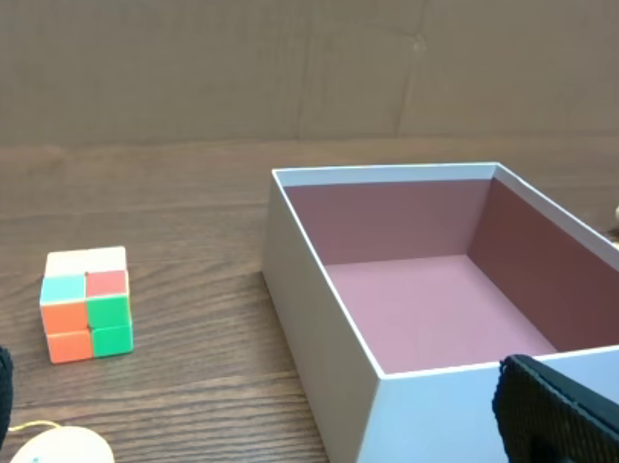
With respect to the fingers, the cube at pixel (83, 303) is located on the left.
Measured from the fingertips, the box at pixel (436, 272) is 355 mm away.
Counting only the direction the gripper points, the cube at pixel (83, 303) is ahead of the jaw tips by 157 mm.
